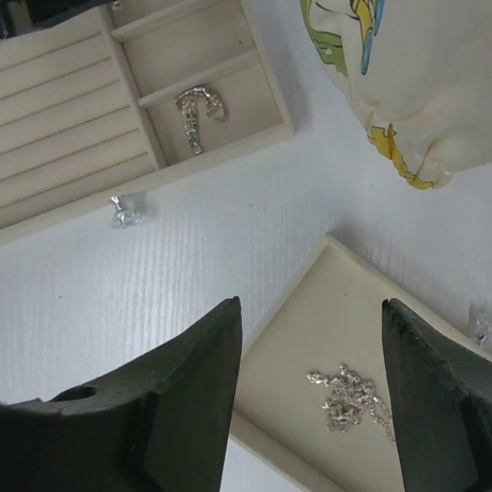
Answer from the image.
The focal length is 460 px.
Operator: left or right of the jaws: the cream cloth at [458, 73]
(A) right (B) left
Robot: (A)
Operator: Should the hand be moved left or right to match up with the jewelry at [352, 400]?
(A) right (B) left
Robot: (A)
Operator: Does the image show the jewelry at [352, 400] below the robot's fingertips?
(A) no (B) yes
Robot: (B)
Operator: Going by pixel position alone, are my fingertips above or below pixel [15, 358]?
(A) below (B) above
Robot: (B)
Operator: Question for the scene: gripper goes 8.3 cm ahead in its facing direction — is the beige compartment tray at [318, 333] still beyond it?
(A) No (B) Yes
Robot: (A)
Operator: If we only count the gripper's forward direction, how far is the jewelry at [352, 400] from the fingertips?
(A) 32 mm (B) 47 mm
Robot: (A)
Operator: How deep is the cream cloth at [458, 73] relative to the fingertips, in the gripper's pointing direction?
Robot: 19 mm
